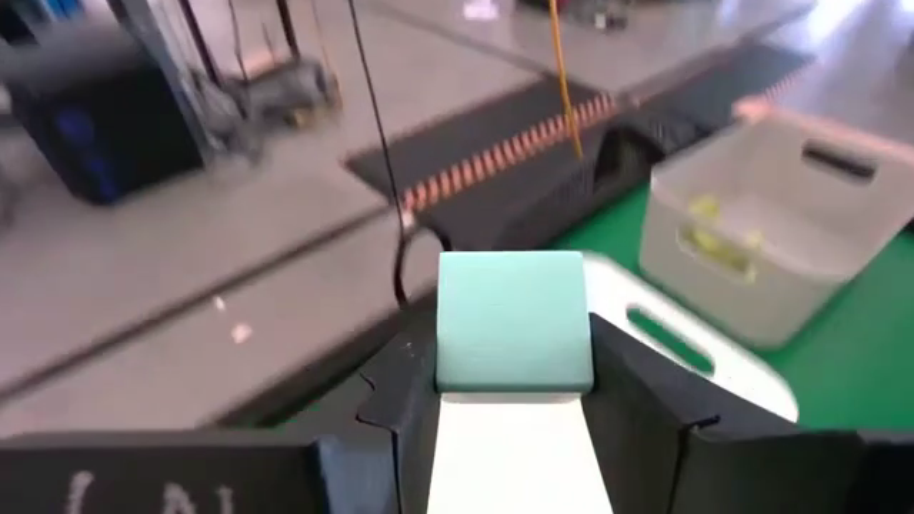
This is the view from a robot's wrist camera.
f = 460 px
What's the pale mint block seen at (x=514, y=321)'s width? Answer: about 1.2 in
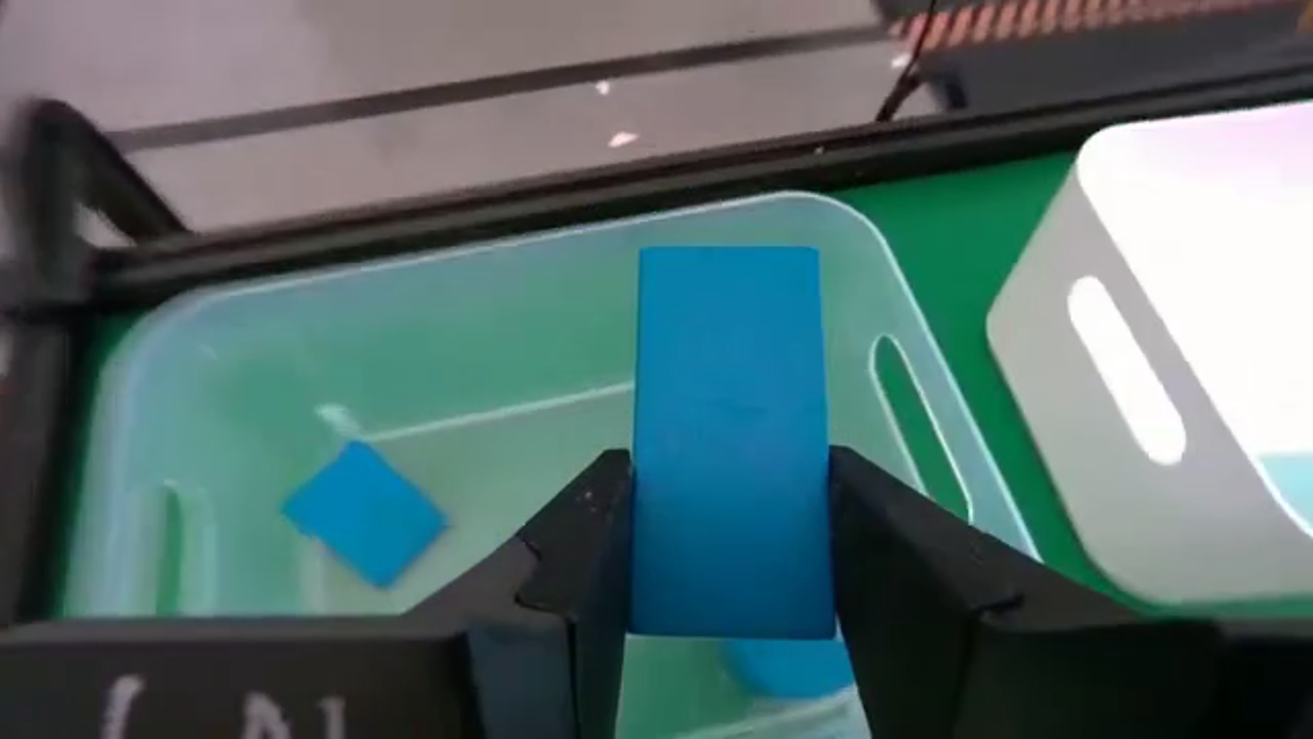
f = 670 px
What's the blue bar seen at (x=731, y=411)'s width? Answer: about 1.1 in
